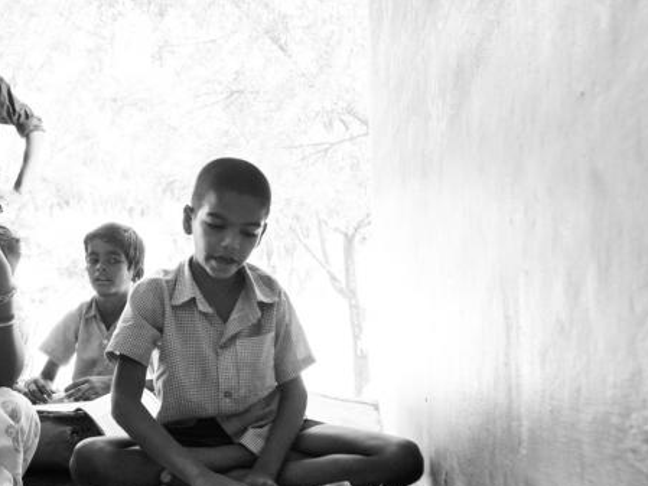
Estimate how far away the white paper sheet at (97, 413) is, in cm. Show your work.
Endpoints: (42, 416), (159, 400)
Actual size ≈ 36.9 cm
Size in the image = sqrt((159 - 42)^2 + (416 - 400)^2) = 118 px
Focal length ≈ 830 px
Distance from the camera = focal length * actual size / size in the image = 830 * 36.9 / 118 = 259.6 cm
